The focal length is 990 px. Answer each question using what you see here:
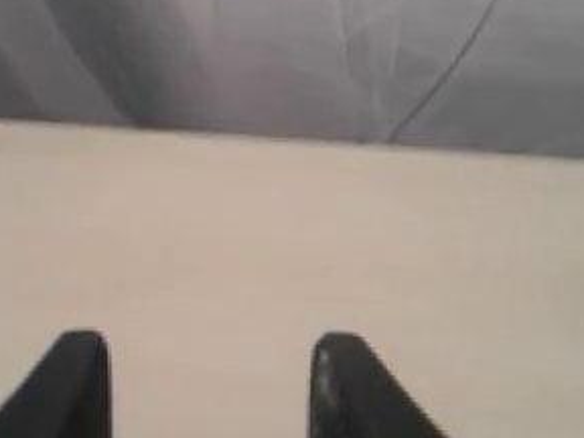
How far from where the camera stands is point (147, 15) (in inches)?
32.35

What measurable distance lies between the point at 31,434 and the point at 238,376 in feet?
1.23

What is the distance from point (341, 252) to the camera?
1.878 ft

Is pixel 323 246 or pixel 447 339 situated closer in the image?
pixel 447 339

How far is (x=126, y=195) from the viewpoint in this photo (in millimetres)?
607

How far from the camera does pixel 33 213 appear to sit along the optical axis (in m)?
0.57

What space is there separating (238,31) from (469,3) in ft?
0.61

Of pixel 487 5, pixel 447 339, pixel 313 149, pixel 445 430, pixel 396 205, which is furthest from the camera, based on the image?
pixel 487 5

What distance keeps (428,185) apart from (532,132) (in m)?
0.22

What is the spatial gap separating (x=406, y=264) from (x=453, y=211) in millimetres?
79

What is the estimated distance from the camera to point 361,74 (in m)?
0.82

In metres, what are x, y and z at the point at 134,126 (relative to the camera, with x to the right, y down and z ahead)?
(-0.141, -0.083, 0.886)

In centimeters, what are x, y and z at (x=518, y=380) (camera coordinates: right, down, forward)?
(10.3, 7.3, 48.1)

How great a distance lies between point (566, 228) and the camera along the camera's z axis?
62.2 centimetres

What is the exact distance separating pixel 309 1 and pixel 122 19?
161 millimetres

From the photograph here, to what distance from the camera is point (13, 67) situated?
0.89m

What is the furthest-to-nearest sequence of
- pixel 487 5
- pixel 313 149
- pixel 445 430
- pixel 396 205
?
pixel 487 5 > pixel 313 149 > pixel 396 205 > pixel 445 430

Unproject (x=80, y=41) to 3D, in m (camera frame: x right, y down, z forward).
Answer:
(-0.186, -0.156, 0.858)

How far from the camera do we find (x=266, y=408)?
0.44 m

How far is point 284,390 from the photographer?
1.497 ft

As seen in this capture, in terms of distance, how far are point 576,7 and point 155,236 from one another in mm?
409

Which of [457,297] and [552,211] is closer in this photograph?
[457,297]

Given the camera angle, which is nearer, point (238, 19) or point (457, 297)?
point (457, 297)
